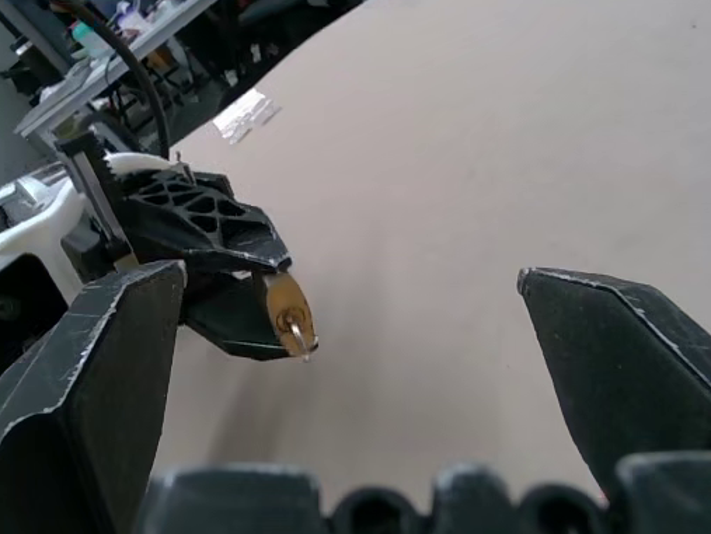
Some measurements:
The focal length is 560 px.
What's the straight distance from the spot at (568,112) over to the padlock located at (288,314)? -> 21.0 cm
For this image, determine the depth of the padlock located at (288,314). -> 14.4 cm
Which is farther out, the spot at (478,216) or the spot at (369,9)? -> the spot at (369,9)
